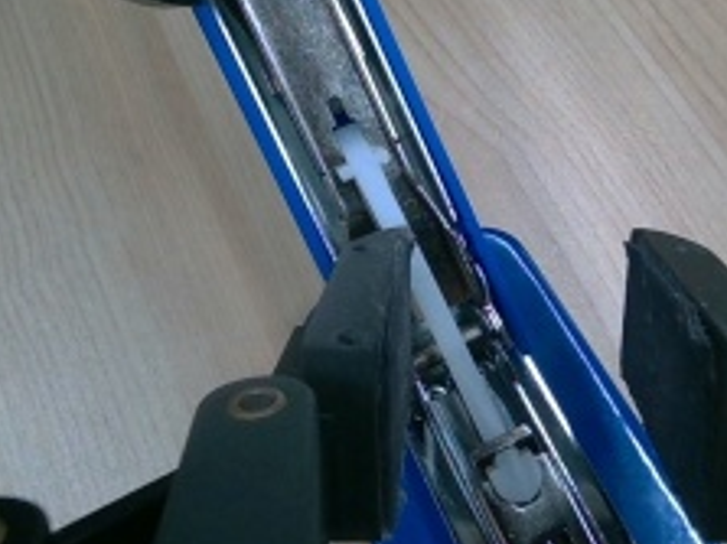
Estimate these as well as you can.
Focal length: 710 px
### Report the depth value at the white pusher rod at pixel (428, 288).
Approx. 0.098 meters

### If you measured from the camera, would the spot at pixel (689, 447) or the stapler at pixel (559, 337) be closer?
The spot at pixel (689, 447)

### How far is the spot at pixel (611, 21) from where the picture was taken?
Approx. 0.165 meters

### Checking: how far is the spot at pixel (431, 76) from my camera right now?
Approx. 0.166 meters

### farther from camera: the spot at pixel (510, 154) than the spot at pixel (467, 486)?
Yes

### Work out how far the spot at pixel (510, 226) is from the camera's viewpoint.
Approx. 0.151 meters

